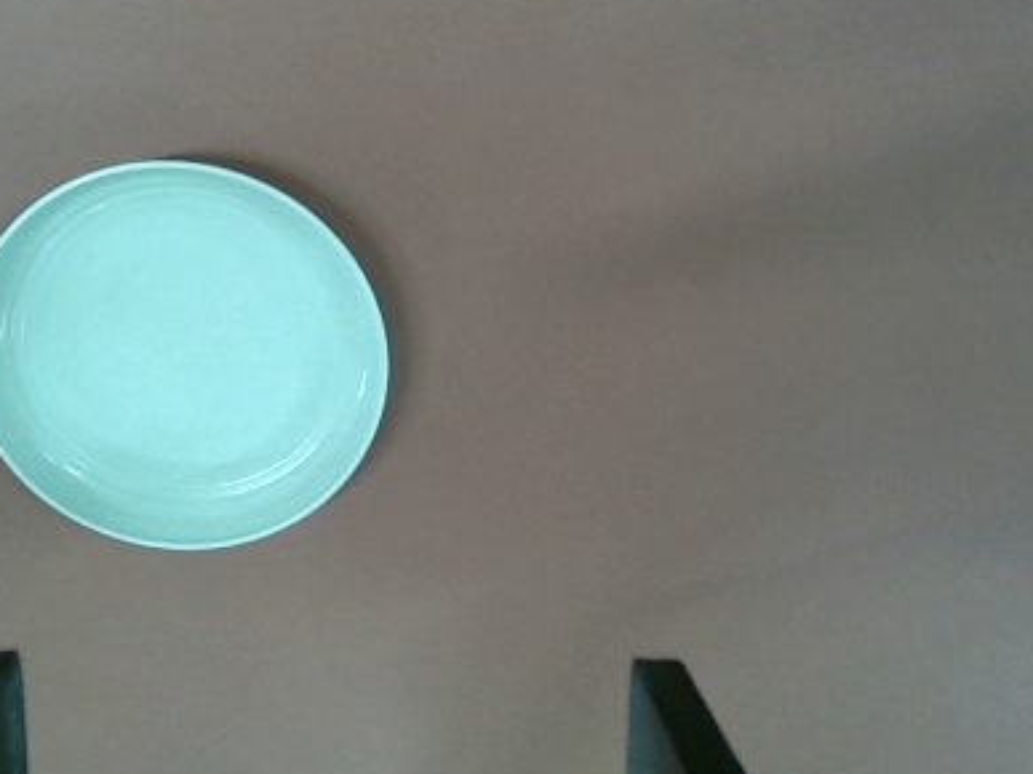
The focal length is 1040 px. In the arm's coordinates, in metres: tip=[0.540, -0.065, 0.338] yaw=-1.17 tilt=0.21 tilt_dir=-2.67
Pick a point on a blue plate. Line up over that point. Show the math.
Blue plate: at (174, 334)
Going straight down, the gripper lands at: (361, 204)
Error right in the picture ≈ -0.092 m
Error up in the picture ≈ -0.062 m
Picture right, in the arm's axes = (cos(yaw), sin(yaw)) = (cos(-1.17), sin(-1.17)) = (0.390, -0.921)
Picture up, in the arm's axes = (-sin(yaw), cos(yaw)) = (0.921, 0.390)
Move = error right * picture right + error up * picture up = -0.092 * (0.390, -0.921) + (-0.062) * (0.921, 0.390) = (-0.093, 0.061) m
New position = tip + move = (0.540, -0.065) + (-0.093, 0.061) = (0.447, -0.004) m
Length of the move = sqrt((-0.093)^2 + 0.061^2) = 0.111 m
Lined up before moving (within 0.02 m)? 0.111 >= 0.02, so no
